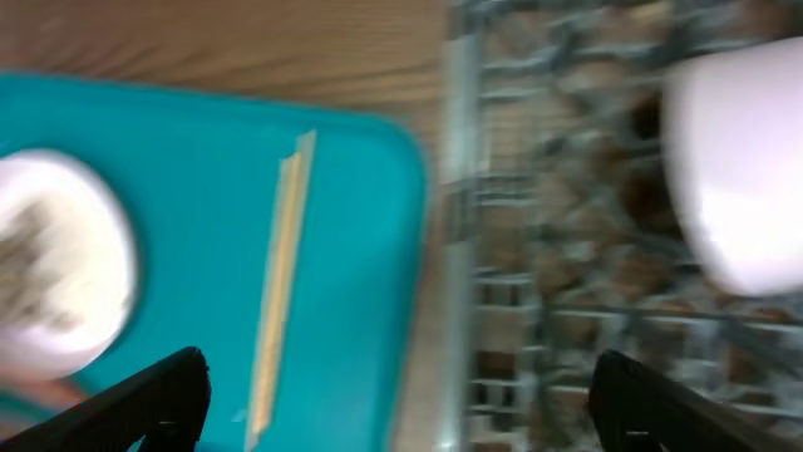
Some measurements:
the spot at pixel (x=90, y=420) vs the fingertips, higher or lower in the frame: lower
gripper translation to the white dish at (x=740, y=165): 12.7 cm to the right, 2.9 cm up, 7.5 cm forward
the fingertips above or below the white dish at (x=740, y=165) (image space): below
